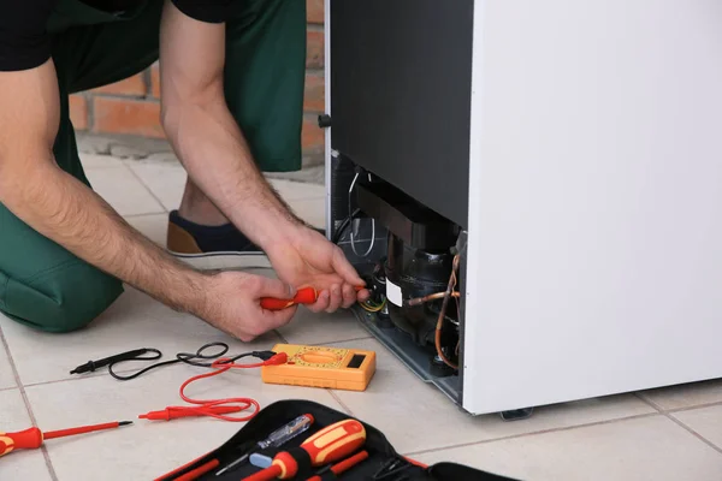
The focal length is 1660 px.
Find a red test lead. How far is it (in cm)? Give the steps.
Pixel: (188, 413)
Opposite edges: (138, 416), (243, 408)
Apparent size = √((243 - 138)² + (416 - 408)²) = 105 px
True size ≈ 11.0 cm
Distance = focal length × true size / apparent size = 1660 × 11.0 / 105 = 173.9 cm
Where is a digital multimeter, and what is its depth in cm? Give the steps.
Pixel: (321, 367)
Opposite edges: (262, 367), (374, 368)
Apparent size = √((374 - 262)² + (368 - 367)²) = 112 px
True size ≈ 12.3 cm
Distance = focal length × true size / apparent size = 1660 × 12.3 / 112 = 182.3 cm
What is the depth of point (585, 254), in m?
1.694
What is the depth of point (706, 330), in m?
1.778
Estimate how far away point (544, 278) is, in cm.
168.6
